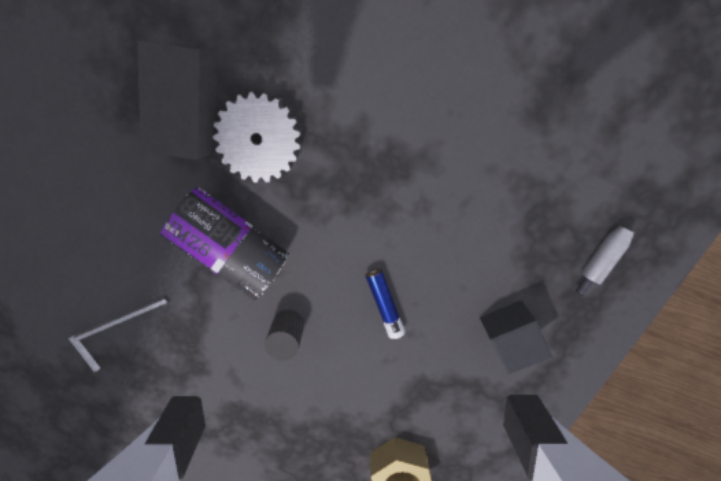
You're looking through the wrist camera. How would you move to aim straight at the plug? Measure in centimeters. Aiming the tool tip at the plug without moving forward requires 13.9 cm to the right and 0.4 cm up.
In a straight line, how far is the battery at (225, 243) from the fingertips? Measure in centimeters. Right now, the battery at (225, 243) is 12.4 cm from the gripper tips.
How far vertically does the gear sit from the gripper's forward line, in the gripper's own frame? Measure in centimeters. In the wrist camera image, the vertical offset of the gear from the gripper's pointing line is 6.5 cm up.
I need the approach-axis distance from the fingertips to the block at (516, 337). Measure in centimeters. The fingertips would draw even with the block at (516, 337) after a forward move of 10.6 cm.
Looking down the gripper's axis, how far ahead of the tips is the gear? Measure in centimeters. Along the gripper's pointing direction, the gear lies ahead of the fingertips by 12.2 cm.
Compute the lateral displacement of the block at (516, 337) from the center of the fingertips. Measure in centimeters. The sideways correction needed to align the end effector with the block at (516, 337) is 9.2 cm to the right.
